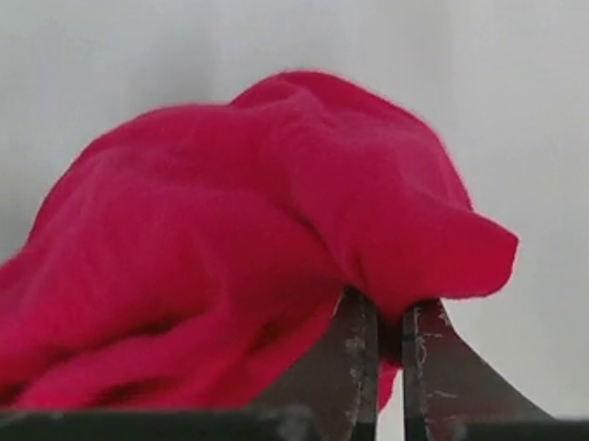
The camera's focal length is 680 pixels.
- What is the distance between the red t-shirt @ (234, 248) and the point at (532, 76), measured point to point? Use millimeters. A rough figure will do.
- approximately 347 millimeters
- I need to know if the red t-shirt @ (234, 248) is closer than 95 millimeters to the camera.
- no
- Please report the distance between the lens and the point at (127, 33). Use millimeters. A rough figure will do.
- approximately 486 millimeters
